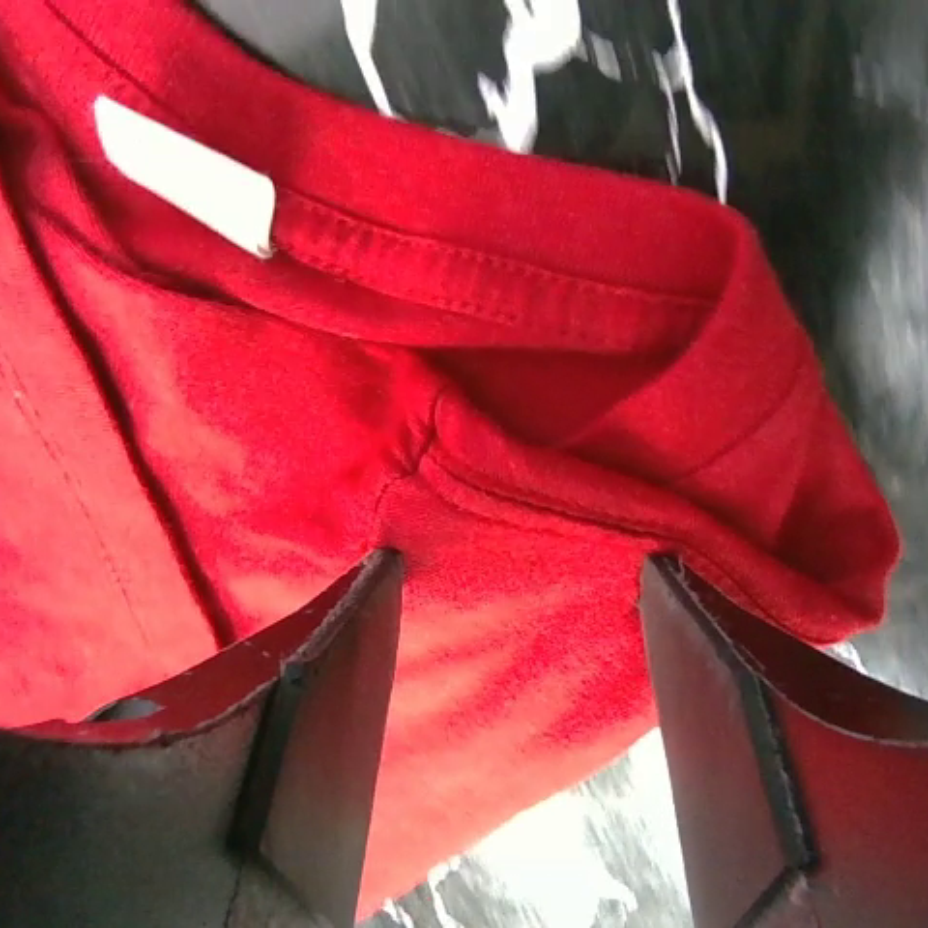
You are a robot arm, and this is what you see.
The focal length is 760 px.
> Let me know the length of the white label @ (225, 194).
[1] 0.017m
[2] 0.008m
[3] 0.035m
[3] 0.035m
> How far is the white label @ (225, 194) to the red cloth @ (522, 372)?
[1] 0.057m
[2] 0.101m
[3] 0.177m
[1] 0.057m
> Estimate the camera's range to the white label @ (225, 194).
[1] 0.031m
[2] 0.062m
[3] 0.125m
[3] 0.125m
